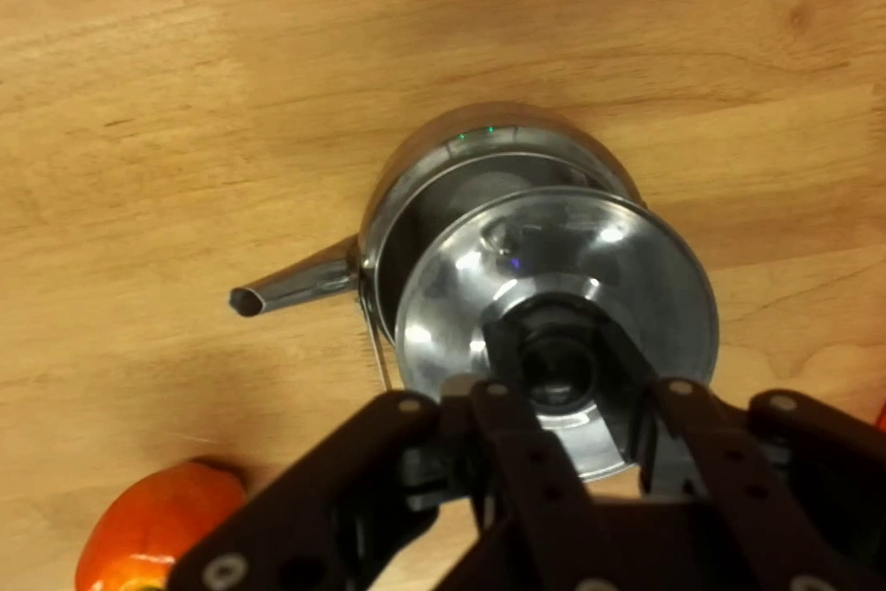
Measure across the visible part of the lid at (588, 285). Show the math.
Real size: about 8.5 cm
Opposite edges: (401, 297), (706, 279)
Size in pixels = sqrt((706 - 401)^2 + (297 - 279)^2) = 306 px
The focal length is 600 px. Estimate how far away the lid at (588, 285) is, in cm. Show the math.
Depth = focal length * real size / size in pixels = 600 * 8.5 / 306 = 16.7 cm
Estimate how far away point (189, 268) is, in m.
0.293
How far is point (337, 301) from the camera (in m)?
0.302
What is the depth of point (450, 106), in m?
0.262
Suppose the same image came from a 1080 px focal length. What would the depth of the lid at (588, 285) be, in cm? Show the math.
Depth = focal length * real size / size in pixels = 1080 * 8.5 / 306 = 30.0 cm
